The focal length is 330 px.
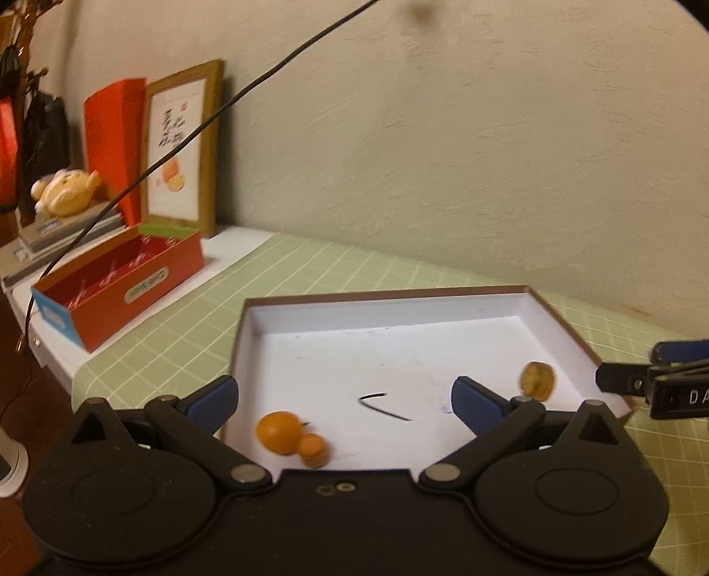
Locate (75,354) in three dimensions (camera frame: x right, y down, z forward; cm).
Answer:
(-32.6, 6.4, 29.1)

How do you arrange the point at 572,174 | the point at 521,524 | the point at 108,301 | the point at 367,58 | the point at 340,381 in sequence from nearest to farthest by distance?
the point at 521,524
the point at 340,381
the point at 108,301
the point at 572,174
the point at 367,58

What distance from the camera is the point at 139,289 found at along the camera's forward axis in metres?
0.36

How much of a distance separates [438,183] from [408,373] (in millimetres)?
302

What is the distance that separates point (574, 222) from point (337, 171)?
1.261ft

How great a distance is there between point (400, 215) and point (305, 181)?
17.8 centimetres

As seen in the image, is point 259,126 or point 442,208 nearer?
point 442,208

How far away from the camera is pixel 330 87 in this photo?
444 millimetres

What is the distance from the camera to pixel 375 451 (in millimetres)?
226

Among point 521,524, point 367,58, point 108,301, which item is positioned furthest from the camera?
point 367,58

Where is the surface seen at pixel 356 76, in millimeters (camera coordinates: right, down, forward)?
(14, -345, 421)

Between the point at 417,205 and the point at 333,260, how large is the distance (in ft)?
0.51

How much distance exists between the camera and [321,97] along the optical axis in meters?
0.46

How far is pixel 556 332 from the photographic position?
305 mm

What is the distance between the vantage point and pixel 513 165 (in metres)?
0.40

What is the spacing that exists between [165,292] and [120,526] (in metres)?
0.43

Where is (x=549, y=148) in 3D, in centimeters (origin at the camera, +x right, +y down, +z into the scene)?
(28.3, -21.3, 36.0)

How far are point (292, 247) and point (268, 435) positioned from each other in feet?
1.18

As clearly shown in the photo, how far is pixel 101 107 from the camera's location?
1.740 feet

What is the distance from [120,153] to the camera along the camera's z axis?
574mm

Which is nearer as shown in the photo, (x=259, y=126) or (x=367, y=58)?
(x=367, y=58)

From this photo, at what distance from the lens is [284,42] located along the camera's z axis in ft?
1.40

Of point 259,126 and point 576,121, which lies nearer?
point 576,121
